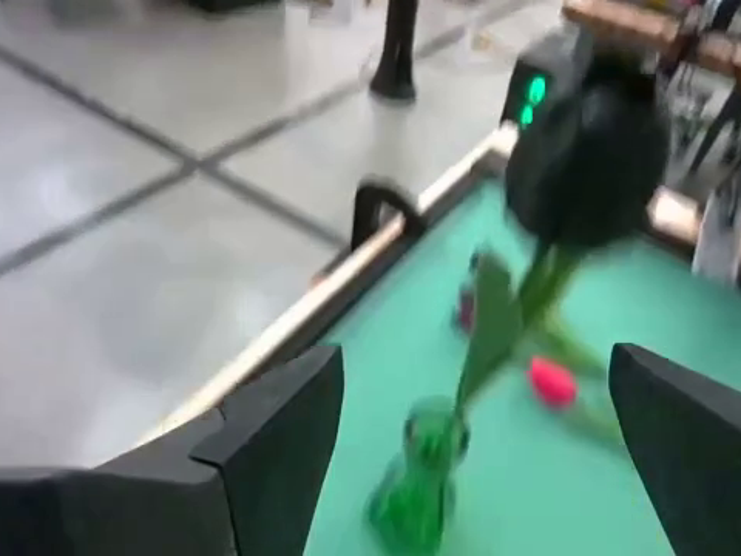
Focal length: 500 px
After releasing the tulip at x=588, y=155, which way in the camera image should the wrist move to get to the vase at x=420, y=487, right or left? -> Left
A shout from the camera bounces off each object. Which of the tulip at x=588, y=155 or the vase at x=420, y=487 sends its echo back quicker? -> The tulip
To shove the tulip at x=588, y=155 toward the middle of the image, which side of it do you press on, right or left? -> Right
Would `dist(the tulip at x=588, y=155) < dist(the vase at x=420, y=487)` evaluate to true, with dist measured from the camera? -> Yes
